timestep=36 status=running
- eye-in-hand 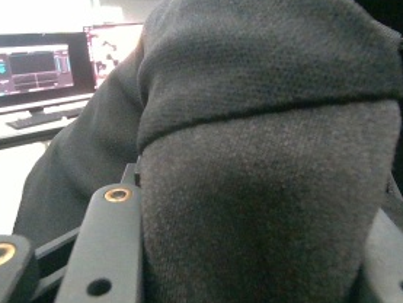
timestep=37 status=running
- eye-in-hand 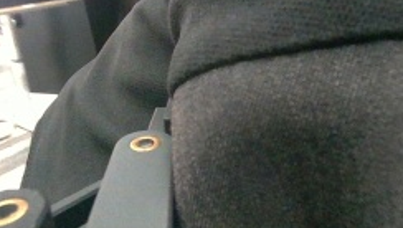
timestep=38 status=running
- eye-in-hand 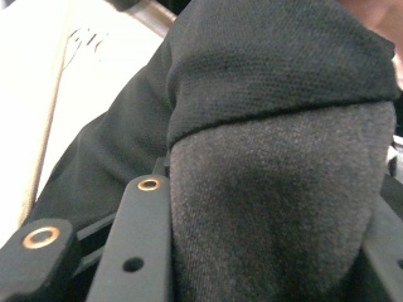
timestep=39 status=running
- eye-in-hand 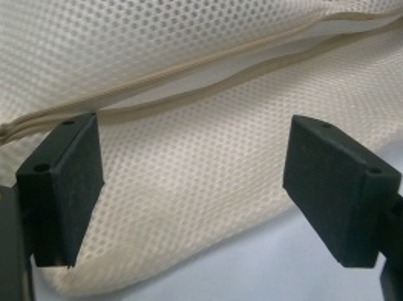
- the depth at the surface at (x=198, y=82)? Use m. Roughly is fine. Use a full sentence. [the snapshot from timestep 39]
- From the lens, the surface at (x=198, y=82) is about 0.2 m away.
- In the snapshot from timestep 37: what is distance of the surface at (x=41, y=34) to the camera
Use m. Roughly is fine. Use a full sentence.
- In camera coordinates, the surface at (x=41, y=34) has a depth of 1.8 m.
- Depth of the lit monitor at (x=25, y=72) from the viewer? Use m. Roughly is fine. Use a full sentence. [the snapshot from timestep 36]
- The estimated depth of the lit monitor at (x=25, y=72) from the camera is 1.6 m.
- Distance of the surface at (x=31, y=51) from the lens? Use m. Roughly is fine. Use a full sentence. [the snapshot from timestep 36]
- From where the picture was taken, the surface at (x=31, y=51) is about 1.6 m away.
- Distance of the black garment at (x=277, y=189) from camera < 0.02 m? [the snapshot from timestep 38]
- nope
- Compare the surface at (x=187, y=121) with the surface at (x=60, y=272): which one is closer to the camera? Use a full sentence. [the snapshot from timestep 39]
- Of the surface at (x=187, y=121) and the surface at (x=60, y=272), the shallower in depth is the surface at (x=60, y=272).
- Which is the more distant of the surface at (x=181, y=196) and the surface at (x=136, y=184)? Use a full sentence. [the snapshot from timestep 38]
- Of the surface at (x=181, y=196) and the surface at (x=136, y=184), the camera is farther from the surface at (x=136, y=184).
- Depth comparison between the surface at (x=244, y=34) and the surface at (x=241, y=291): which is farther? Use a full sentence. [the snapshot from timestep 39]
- As for the surface at (x=244, y=34) and the surface at (x=241, y=291), the farther away is the surface at (x=244, y=34).
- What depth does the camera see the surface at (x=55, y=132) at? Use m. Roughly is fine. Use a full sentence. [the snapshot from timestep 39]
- The camera is separated from the surface at (x=55, y=132) by 0.1 m.
